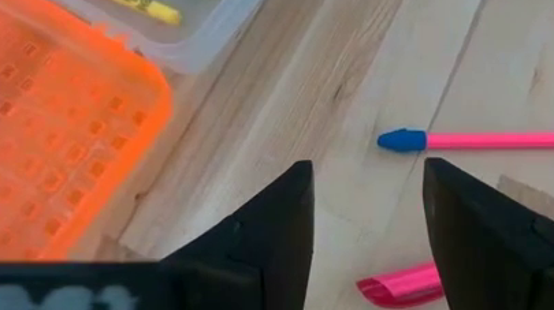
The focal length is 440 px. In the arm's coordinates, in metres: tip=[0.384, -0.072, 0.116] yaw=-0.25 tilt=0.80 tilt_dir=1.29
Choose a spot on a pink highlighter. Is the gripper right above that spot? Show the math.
Pink highlighter: pixel (406, 288)
Going straight down, the gripper lands at: (345, 248)
Offset right in the picture ≈ 0.028 m
Offset up in the picture ≈ -0.019 m
Picture right, in the arm's axes = (cos(yaw), sin(yaw)) = (cos(-0.25), sin(-0.25)) = (0.969, -0.247)
Picture up, in the arm's axes = (-sin(yaw), cos(yaw)) = (0.247, 0.969)
Move = offset right × picture right + offset up × picture up = 0.028 × (0.969, -0.247) + (-0.019) × (0.247, 0.969) = (0.022, -0.025) m
Target = tip + move = (0.384, -0.072) + (0.022, -0.025) = (0.406, -0.097) m
Length of the move = √(0.022² + (-0.025)²) = 0.033 m
Lined up (within 0.02 m)? 0.033 ≥ 0.02, so no
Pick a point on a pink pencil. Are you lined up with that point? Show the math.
Pink pencil: pixel (404, 141)
Going straight down, the gripper lands at: (345, 248)
Offset right in the picture ≈ 0.030 m
Offset up in the picture ≈ 0.052 m
Picture right, in the arm's axes = (cos(yaw), sin(yaw)) = (cos(-0.25), sin(-0.25)) = (0.969, -0.247)
Picture up, in the arm's axes = (-sin(yaw), cos(yaw)) = (0.247, 0.969)
Move = offset right × picture right + offset up × picture up = 0.030 × (0.969, -0.247) + 0.052 × (0.247, 0.969) = (0.042, 0.043) m
Target = tip + move = (0.384, -0.072) + (0.042, 0.043) = (0.426, -0.029) m
Length of the move = √(0.042² + 0.043²) = 0.060 m
Lined up (within 0.02 m)? 0.060 ≥ 0.02, so no
